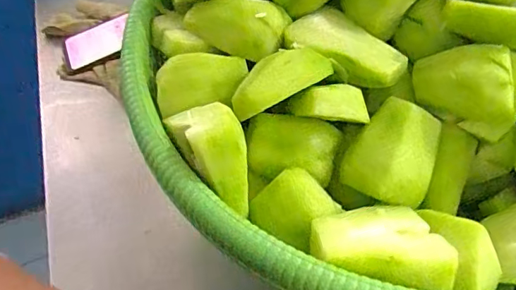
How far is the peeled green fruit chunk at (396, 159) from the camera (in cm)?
33.6
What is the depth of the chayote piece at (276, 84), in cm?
34.2
